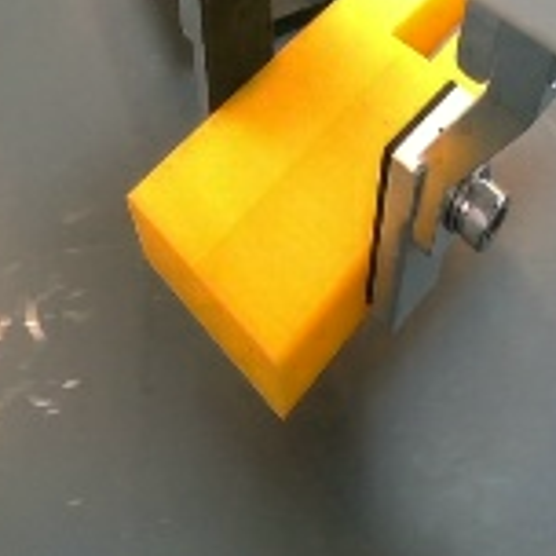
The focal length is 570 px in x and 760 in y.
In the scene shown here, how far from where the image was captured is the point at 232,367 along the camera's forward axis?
0.19 m

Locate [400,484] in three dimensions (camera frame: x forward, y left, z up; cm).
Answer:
(16.8, -3.7, -4.6)

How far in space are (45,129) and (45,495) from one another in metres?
0.12

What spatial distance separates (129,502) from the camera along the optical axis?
0.17 m

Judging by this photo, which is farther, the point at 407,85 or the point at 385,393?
the point at 385,393

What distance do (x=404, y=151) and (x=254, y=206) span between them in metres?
0.04

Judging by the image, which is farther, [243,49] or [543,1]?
[243,49]

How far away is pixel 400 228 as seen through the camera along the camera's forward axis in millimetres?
122

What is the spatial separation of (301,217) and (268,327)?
0.03 meters

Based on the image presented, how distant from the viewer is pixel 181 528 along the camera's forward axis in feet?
0.54

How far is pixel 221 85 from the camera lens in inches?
6.46

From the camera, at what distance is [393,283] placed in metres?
0.13

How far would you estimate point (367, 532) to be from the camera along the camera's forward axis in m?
0.16

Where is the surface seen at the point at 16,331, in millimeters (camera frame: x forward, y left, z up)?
(200, 92, -14)

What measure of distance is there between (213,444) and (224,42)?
89 mm

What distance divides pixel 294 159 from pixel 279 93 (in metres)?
0.02

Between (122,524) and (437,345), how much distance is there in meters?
0.11

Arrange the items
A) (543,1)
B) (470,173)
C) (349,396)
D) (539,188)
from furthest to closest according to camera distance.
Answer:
(539,188) > (349,396) > (470,173) > (543,1)

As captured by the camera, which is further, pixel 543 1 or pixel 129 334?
pixel 129 334

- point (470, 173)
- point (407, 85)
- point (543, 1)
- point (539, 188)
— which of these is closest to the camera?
point (543, 1)

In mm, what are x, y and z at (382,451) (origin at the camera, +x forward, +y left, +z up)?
(173, -32, -40)

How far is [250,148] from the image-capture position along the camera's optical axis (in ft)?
0.50

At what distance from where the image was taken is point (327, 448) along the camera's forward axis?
0.17m
